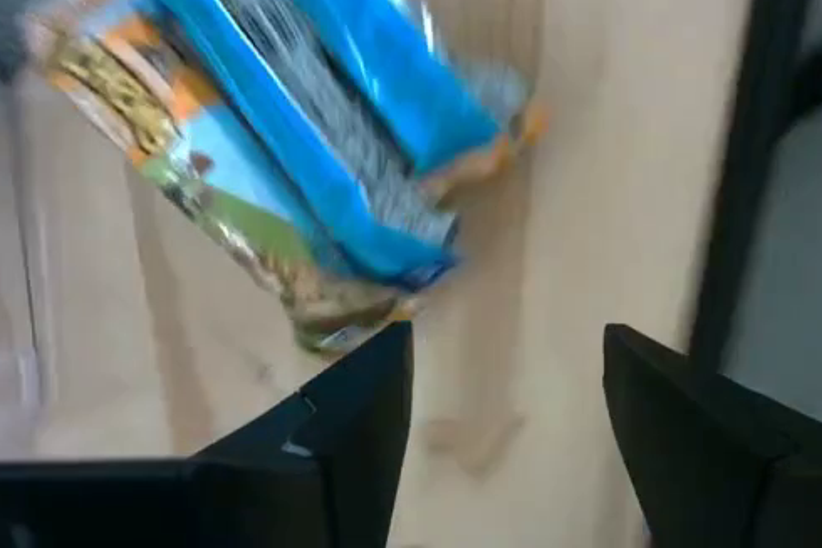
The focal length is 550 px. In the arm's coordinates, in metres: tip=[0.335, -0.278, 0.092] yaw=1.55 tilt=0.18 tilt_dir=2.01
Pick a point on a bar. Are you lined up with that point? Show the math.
Bar: at (279, 156)
Spot straight below the gripper: (452, 249)
Gap right in the image ≈ -0.049 m
Gap up in the image ≈ 0.034 m
Image right, in the arm's axes = (cos(yaw), sin(yaw)) = (cos(1.55), sin(1.55)) = (0.021, 1.000)
Image up, in the arm's axes = (-sin(yaw), cos(yaw)) = (-1.000, 0.021)
Move = gap right × image right + gap up × image up = -0.049 × (0.021, 1.000) + 0.034 × (-1.000, 0.021) = (-0.035, -0.048) m
Target = tip + move = (0.335, -0.278) + (-0.035, -0.048) = (0.300, -0.326) m
Distance to move = √((-0.035)² + (-0.048)²) = 0.059 m
Lined up (within 0.02 m)? 0.059 ≥ 0.02, so no
